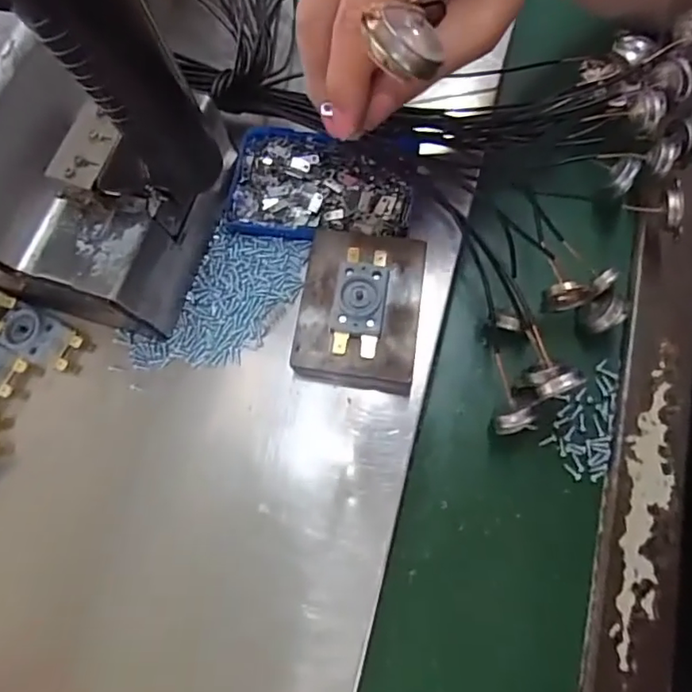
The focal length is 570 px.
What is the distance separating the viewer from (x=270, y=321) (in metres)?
0.337

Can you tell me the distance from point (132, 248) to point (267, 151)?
12.4 centimetres

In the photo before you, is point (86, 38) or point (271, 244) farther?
point (271, 244)

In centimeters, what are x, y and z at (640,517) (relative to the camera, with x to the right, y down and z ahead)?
(15.1, 8.3, 32.3)

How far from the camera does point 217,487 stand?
0.350 meters

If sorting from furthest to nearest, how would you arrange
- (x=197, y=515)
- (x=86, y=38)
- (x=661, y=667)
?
(x=197, y=515)
(x=661, y=667)
(x=86, y=38)

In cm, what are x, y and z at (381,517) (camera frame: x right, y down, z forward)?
(1.7, 8.2, 31.4)

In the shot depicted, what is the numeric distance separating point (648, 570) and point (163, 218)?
0.302 m

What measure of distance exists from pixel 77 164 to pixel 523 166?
0.246 metres

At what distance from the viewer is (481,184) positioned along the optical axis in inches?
13.19

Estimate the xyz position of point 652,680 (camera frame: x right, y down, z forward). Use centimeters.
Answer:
(14.2, 15.0, 30.9)

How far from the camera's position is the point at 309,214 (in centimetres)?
34.3

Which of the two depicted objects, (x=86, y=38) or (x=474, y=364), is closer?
(x=86, y=38)

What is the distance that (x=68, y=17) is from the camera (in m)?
0.162

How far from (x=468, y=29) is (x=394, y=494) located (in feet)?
0.738

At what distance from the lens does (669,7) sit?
317mm

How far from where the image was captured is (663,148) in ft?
1.036

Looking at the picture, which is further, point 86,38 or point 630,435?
point 630,435

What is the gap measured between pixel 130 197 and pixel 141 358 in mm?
103

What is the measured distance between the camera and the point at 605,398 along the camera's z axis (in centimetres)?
33.8

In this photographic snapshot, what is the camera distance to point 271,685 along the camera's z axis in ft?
1.043

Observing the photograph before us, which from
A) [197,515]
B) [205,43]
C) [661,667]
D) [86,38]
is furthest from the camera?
[205,43]

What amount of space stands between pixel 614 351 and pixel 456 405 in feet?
0.318
